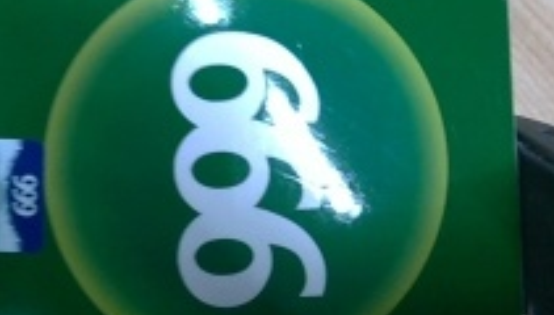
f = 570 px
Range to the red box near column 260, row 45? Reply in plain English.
I can't answer that: there isn't a red box in the photo.
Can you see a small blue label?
yes
